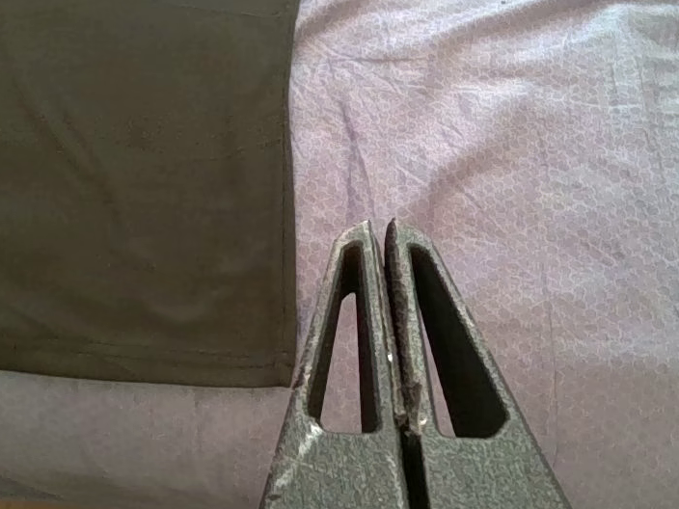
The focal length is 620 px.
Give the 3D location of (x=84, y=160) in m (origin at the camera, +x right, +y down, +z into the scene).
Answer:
(-0.133, -0.049, 0.320)

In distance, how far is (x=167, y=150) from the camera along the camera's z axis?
0.317 meters

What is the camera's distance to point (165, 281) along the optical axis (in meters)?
0.302

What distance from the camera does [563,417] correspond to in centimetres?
28.0

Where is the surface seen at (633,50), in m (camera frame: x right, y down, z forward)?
(0.165, -0.115, 0.350)

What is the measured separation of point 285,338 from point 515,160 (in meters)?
0.148

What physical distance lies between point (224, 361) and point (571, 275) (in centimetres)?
16.7

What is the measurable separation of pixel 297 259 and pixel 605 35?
22.2 centimetres

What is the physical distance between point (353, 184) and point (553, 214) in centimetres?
9.9

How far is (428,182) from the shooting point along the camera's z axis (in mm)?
316

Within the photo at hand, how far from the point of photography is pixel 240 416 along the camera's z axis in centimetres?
28.7

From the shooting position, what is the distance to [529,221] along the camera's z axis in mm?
306

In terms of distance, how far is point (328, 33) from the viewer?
36.1cm

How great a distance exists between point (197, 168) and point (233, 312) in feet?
0.249

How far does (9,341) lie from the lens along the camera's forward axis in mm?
297

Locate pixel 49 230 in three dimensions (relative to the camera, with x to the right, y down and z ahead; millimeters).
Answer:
(-147, -12, 312)

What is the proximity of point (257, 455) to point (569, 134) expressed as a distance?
226 mm

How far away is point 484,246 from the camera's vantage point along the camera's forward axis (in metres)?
0.301
